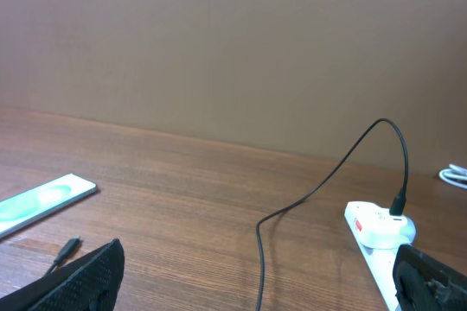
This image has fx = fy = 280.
Distance from the claw tips to the phone @ (11, 214) is estimated at 16 inches.
